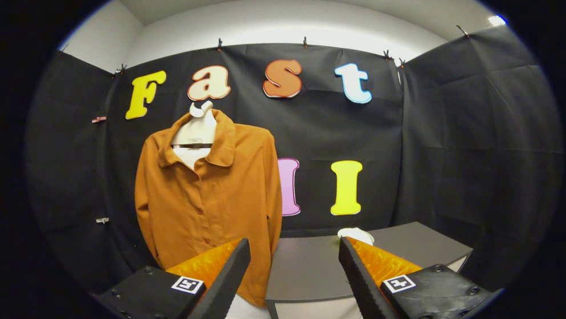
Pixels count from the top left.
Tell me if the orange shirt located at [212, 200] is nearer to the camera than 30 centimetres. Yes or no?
No.
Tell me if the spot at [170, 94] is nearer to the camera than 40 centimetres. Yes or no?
No.
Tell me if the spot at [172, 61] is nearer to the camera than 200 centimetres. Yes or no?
Yes.
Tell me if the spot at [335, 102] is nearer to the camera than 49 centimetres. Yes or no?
No.
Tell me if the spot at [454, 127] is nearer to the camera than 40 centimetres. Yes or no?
No.
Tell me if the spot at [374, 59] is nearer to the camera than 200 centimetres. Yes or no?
Yes.
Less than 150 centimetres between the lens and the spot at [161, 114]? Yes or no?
Yes.
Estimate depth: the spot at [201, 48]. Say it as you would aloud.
Eighty-nine centimetres.
